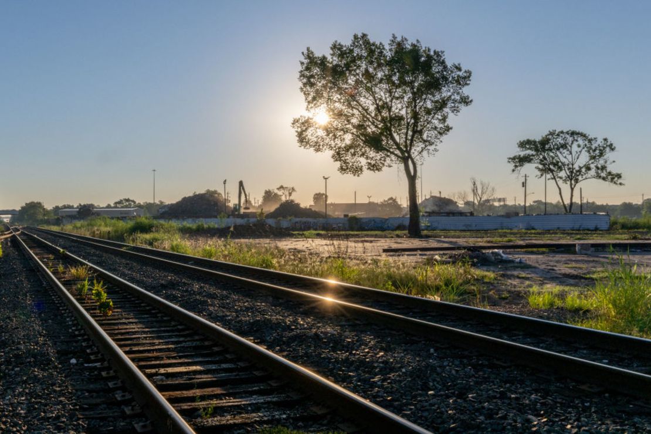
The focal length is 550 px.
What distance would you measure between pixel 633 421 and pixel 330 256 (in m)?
13.2

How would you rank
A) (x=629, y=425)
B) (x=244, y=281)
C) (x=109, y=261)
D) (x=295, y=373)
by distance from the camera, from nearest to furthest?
(x=629, y=425), (x=295, y=373), (x=244, y=281), (x=109, y=261)

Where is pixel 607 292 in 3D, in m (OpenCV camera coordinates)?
(4.29, 1.15, 8.40)

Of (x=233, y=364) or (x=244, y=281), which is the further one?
(x=244, y=281)

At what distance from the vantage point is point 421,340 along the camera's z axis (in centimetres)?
641

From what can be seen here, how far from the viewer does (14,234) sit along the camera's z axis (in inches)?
2205

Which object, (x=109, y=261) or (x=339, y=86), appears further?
(x=339, y=86)

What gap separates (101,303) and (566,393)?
6.75 metres

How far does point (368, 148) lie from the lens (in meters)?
38.6

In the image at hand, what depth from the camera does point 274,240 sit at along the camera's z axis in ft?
115

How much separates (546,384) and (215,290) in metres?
7.76

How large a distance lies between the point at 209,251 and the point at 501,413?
18.3 m

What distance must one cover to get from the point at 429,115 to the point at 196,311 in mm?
31963

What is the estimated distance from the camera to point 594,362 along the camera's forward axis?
527 cm

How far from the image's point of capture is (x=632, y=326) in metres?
7.15

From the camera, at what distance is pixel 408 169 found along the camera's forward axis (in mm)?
37875

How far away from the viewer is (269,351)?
587 cm

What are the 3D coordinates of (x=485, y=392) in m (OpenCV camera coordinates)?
(1.32, 1.44, 4.55)

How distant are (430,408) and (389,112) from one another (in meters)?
34.9

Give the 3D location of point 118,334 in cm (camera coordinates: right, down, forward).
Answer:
(-268, 152, 715)

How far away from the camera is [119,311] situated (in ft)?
29.3

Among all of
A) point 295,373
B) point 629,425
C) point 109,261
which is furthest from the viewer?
point 109,261
